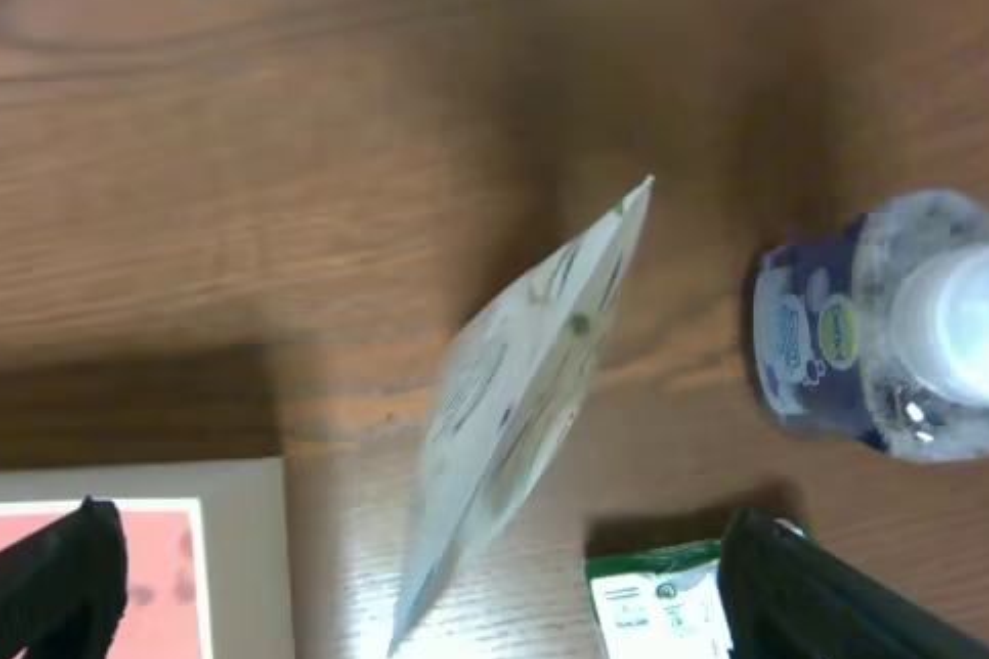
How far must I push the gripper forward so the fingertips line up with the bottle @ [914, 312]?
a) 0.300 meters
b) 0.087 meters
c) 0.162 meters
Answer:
b)
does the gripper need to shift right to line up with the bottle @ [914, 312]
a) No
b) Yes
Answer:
b)
